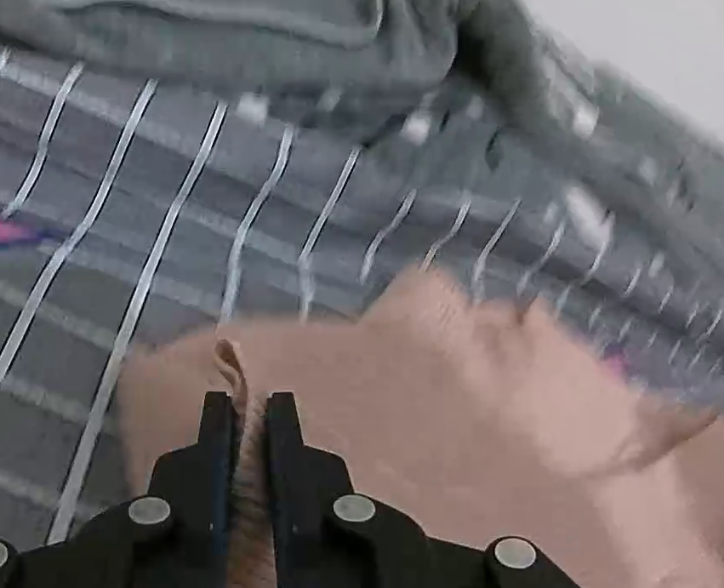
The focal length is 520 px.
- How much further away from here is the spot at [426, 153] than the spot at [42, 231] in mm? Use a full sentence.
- Along the optical axis, the spot at [426, 153] is offset behind the spot at [42, 231] by 113 mm.
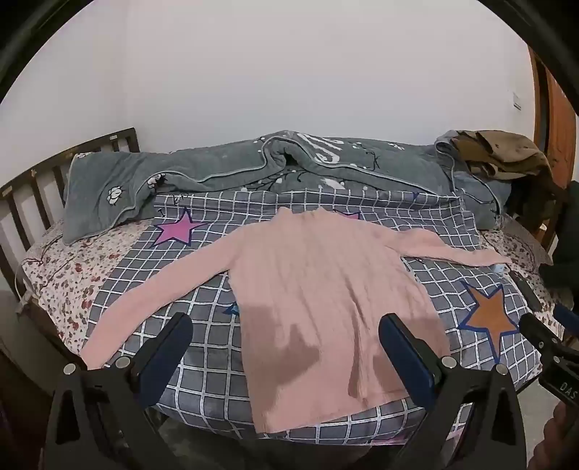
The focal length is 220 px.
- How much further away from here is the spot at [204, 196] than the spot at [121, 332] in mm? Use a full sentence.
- Along the optical axis, the spot at [204, 196] is offset behind the spot at [121, 332] by 306 mm.
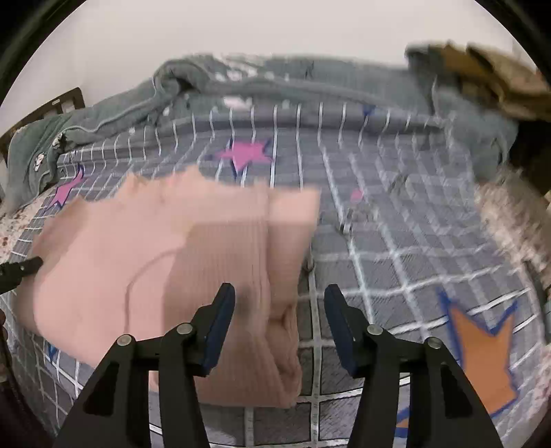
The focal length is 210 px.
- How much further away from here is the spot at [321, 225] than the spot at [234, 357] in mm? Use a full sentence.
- Along the optical axis, the spot at [321, 225] is offset behind the spot at [234, 357] by 116 mm.
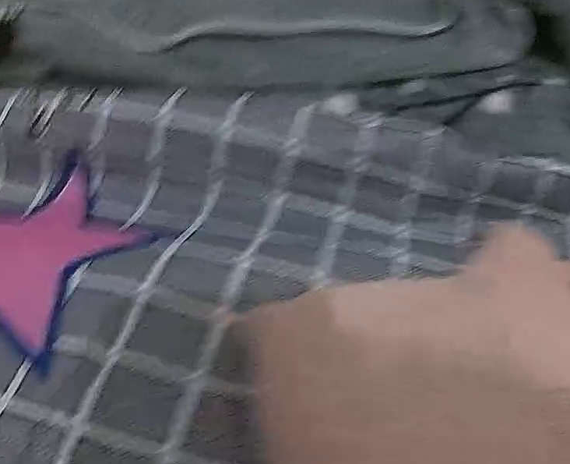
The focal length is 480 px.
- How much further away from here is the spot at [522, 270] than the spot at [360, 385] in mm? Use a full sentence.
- Along the optical axis, the spot at [522, 270] is offset behind the spot at [360, 385] by 56 mm.
